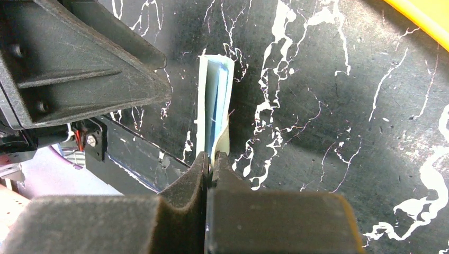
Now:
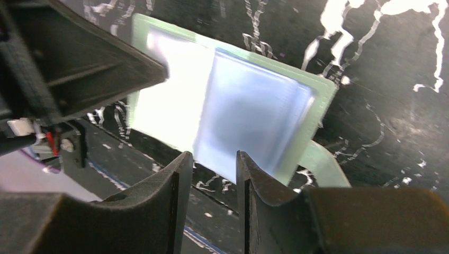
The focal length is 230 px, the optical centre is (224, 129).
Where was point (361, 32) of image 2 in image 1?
[297, 37]
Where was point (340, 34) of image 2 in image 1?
[285, 39]
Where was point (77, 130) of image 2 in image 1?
[100, 127]
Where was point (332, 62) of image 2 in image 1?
[282, 59]
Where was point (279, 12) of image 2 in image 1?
[245, 27]
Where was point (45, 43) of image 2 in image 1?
moved
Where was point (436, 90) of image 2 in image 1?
[347, 74]
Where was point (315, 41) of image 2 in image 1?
[270, 45]
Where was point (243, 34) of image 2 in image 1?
[223, 43]
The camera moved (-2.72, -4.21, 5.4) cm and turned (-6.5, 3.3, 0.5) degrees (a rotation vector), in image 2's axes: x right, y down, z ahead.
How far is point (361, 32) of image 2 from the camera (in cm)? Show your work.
In image 1: (297, 37)
Lens distortion: small
Corrected for the turn = (297, 37) rotated by (6.5, -3.3, -0.5) degrees = (285, 6)
Disparity in x = 285 − 361 = -76 px
Pixels from centre = 285 − 224 = 61 px
Depth = (focal length × move right − pixels from centre × move ahead) / disparity = (230 × (-2.72) − 61 × 5.4) / (-76) = (-625.6 − 329.4) / (-76) = -955 / (-76) = 12.6 cm
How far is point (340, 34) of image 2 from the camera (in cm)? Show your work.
In image 1: (285, 39)
Lens distortion: small
Corrected for the turn = (285, 39) rotated by (6.5, -3.3, -0.5) degrees = (273, 8)
Disparity in x = 273 − 340 = -67 px
Pixels from centre = 273 − 224 = 49 px
Depth = (focal length × move right − pixels from centre × move ahead) / disparity = (230 × (-2.72) − 49 × 5.4) / (-67) = (-625.6 − 264.6) / (-67) = -890.2 / (-67) = 13.3 cm
